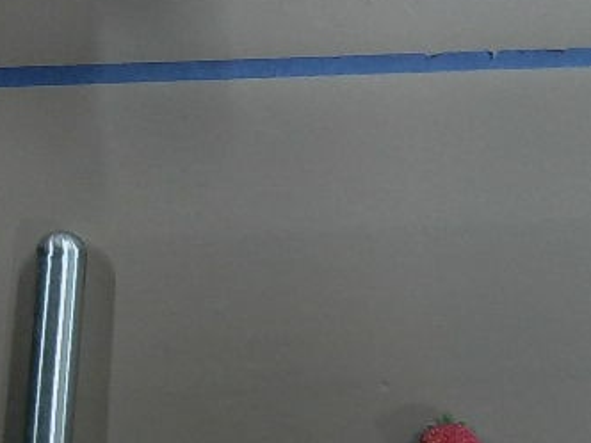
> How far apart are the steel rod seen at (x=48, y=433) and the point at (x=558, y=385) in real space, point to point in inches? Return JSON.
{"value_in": 9.6}
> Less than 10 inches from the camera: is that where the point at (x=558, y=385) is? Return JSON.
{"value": false}
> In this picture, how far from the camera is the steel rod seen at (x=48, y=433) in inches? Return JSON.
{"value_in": 14.9}
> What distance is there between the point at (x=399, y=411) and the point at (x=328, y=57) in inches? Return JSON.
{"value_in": 7.0}
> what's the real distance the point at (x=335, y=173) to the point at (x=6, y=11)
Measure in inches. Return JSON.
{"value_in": 7.1}
